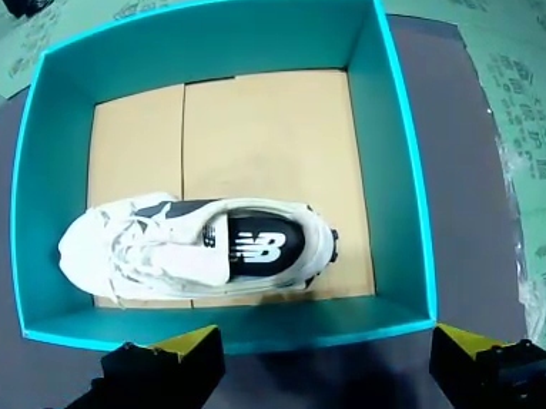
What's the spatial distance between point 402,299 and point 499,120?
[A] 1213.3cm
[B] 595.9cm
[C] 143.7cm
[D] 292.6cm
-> C
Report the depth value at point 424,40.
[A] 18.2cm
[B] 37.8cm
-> B
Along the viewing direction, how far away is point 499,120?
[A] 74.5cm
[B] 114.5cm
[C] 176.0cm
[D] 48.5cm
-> B
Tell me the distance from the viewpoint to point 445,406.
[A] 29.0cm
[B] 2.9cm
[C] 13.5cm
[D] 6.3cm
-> A
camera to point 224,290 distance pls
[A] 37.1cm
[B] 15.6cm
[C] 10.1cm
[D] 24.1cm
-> D
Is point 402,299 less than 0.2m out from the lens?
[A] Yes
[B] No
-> B
